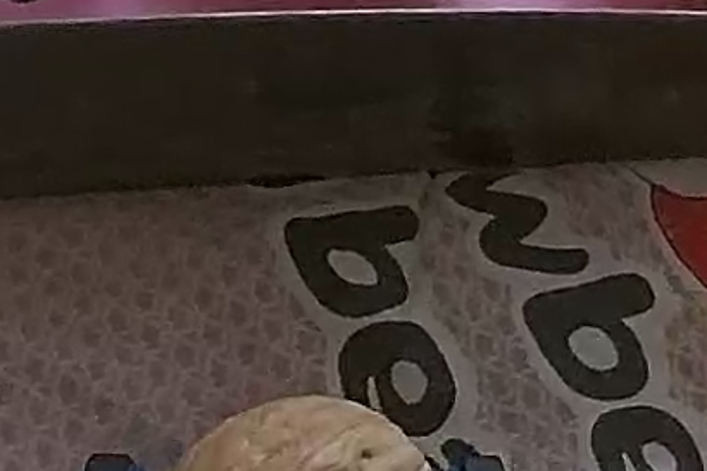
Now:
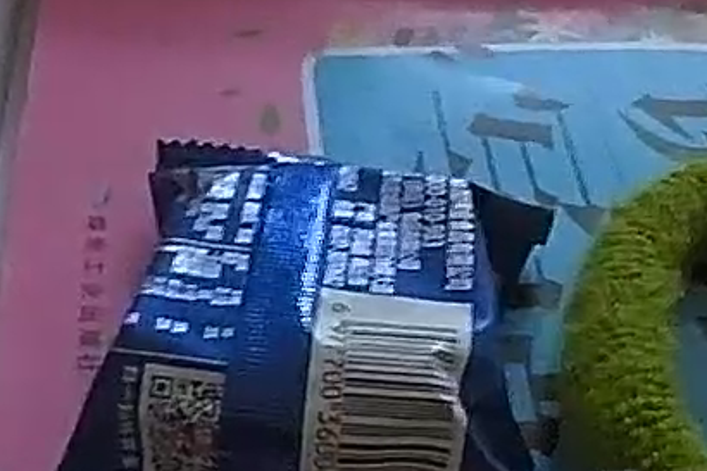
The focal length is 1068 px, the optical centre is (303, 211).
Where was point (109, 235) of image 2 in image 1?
out of view
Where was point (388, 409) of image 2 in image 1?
out of view
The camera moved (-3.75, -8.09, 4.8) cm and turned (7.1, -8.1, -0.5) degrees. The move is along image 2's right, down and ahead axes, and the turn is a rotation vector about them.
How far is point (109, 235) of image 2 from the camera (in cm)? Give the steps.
In image 1: out of view, so can't triangulate
Depth by eye ≈ 18.7 cm
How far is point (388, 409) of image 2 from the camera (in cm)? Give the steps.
In image 1: out of view, so can't triangulate
Depth by eye ≈ 13.8 cm
